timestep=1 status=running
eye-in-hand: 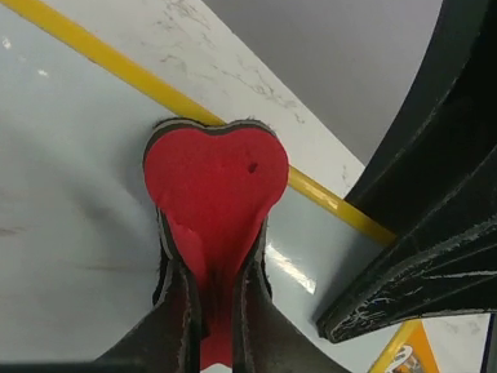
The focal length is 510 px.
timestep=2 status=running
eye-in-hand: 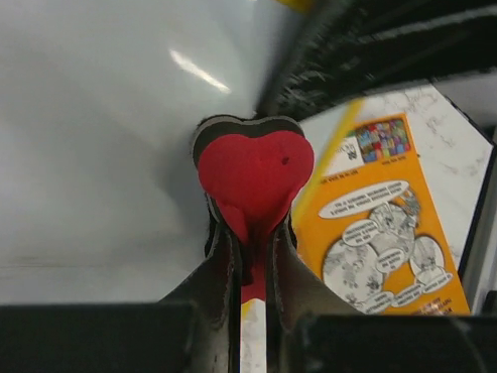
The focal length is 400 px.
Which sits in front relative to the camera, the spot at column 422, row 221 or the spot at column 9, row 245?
The spot at column 9, row 245

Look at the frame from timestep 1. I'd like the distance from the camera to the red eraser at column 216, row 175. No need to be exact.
Roughly 0.13 metres

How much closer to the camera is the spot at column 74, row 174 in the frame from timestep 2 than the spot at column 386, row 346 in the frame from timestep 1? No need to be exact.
0.06 metres

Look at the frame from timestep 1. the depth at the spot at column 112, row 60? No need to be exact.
Roughly 0.13 metres

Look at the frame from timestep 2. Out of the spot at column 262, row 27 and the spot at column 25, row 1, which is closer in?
The spot at column 25, row 1

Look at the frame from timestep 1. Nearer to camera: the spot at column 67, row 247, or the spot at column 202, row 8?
The spot at column 67, row 247

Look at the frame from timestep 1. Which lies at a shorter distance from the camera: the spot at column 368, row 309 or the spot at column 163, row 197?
The spot at column 163, row 197

